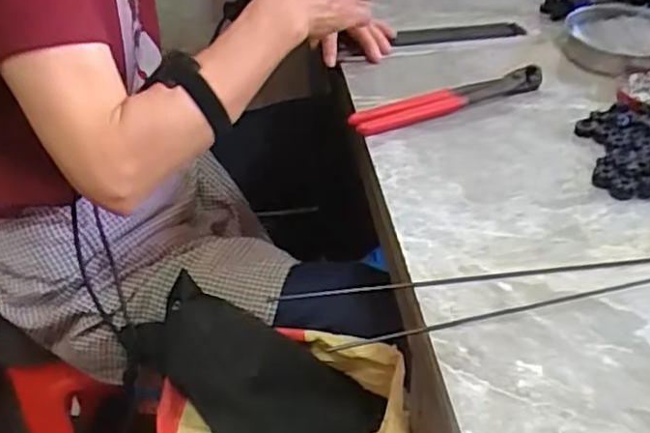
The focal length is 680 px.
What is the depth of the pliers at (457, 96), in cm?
65.9
